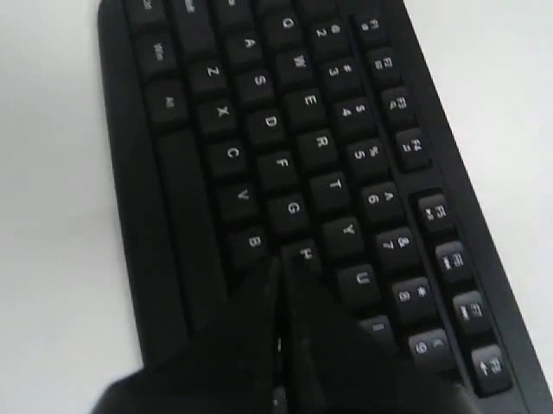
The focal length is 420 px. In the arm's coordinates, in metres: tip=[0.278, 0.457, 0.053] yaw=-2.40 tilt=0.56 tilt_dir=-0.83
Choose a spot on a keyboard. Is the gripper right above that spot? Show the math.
Keyboard: at (279, 127)
Spot straight below the gripper: (277, 300)
Error right in the picture ≈ 0.000 m
Error up in the picture ≈ 0.071 m
Picture right, in the arm's axes = (cos(yaw), sin(yaw)) = (cos(-2.40), sin(-2.40)) = (-0.737, -0.675)
Picture up, in the arm's axes = (-sin(yaw), cos(yaw)) = (0.675, -0.737)
Move = error right × picture right + error up × picture up = 0.000 × (-0.737, -0.675) + 0.071 × (0.675, -0.737) = (0.048, -0.052) m
Target = tip + move = (0.278, 0.457) + (0.048, -0.052) = (0.326, 0.405) m
Length of the move = √(0.048² + (-0.052)²) = 0.071 m
Lined up (within 0.02 m)? 0.071 ≥ 0.02, so no
